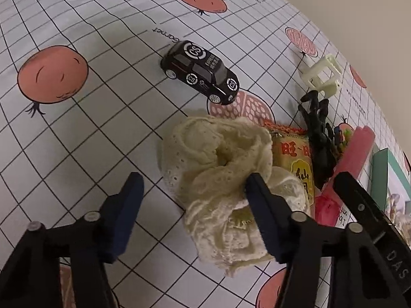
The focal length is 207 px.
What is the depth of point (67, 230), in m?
0.063
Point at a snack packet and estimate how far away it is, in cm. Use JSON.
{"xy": [294, 158], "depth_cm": 15.4}
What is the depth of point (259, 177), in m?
0.102
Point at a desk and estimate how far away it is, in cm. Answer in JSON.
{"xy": [60, 10], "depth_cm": 17.4}
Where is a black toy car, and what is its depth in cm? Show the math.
Position in the image: (201, 72)
Endpoints: (166, 51), (238, 93)
Apparent span = √((238 - 166)² + (93 - 51)²) = 83 px
Actual span ≈ 7.1 cm
Distance = focal length × actual span / apparent span = 207 × 7.1 / 83 = 17.7 cm
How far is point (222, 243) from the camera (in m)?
0.102
